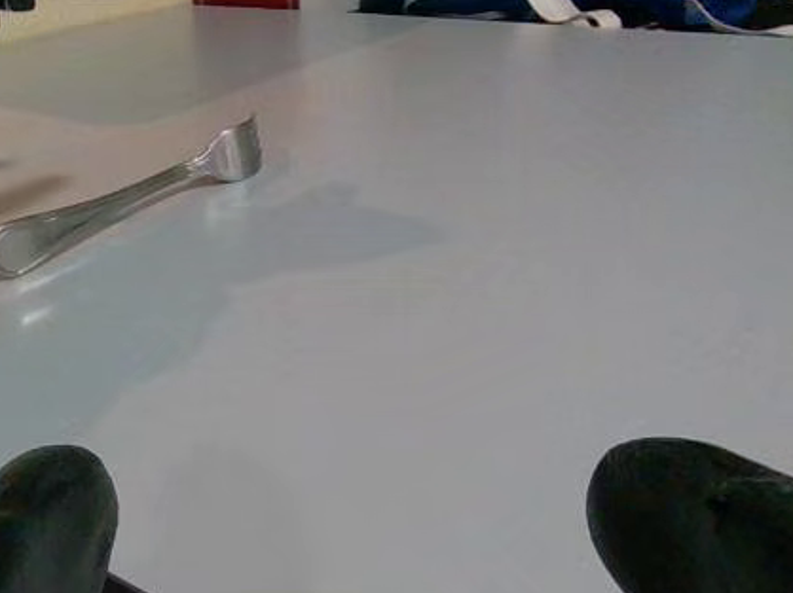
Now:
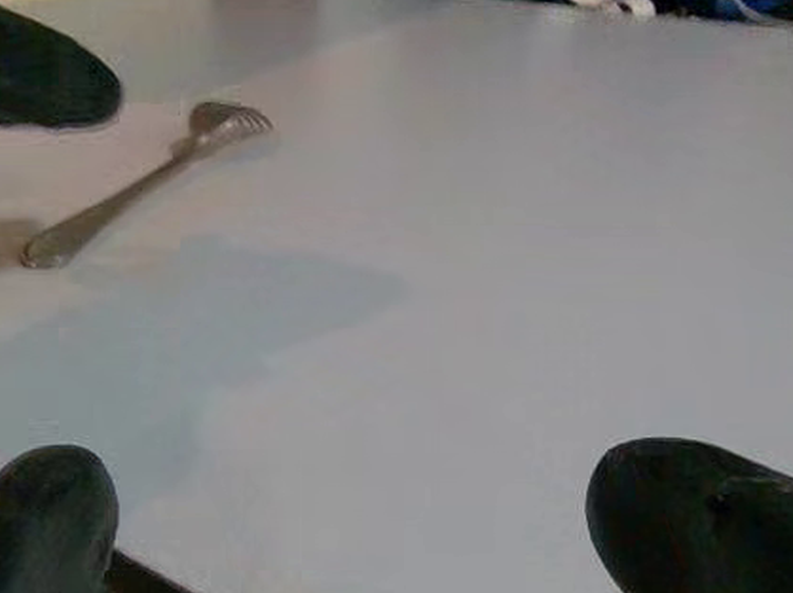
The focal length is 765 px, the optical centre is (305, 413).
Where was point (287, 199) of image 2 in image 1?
[250, 208]
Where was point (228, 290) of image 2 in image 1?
[186, 292]
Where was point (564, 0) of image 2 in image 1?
[536, 18]
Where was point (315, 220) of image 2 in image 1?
[276, 226]
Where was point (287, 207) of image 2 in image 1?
[249, 215]
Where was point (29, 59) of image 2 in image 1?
moved
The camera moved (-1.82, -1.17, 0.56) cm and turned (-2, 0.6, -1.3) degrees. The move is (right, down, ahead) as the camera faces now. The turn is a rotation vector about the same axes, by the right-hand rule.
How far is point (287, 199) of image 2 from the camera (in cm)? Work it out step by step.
Same point in image 1: (250, 208)
Lens distortion: small
Without the rotation = (250, 208) rotated by (2, -0.6, 1.3) degrees = (246, 178)
Shift in x = 246 - 287 = -41 px
Pixels from centre = 246 - 305 = -59 px
Depth = (focal length * move right - pixels from centre * move ahead) / shift = (765 * (-1.82) - (-59) * 0.56) / (-41) = (-1392.3 - (-33.04)) / (-41) = -1359.26 / (-41) = 33.2 cm
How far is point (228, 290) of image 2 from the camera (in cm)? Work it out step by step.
Same point in image 1: (186, 292)
Lens distortion: small
Without the rotation = (186, 292) rotated by (2, -0.6, 1.3) degrees = (180, 261)
Shift in x = 180 - 228 = -48 px
Pixels from centre = 180 - 305 = -125 px
Depth = (focal length * move right - pixels from centre * move ahead) / shift = (765 * (-1.82) - (-125) * 0.56) / (-48) = (-1392.3 - (-70)) / (-48) = -1322.3 / (-48) = 27.5 cm
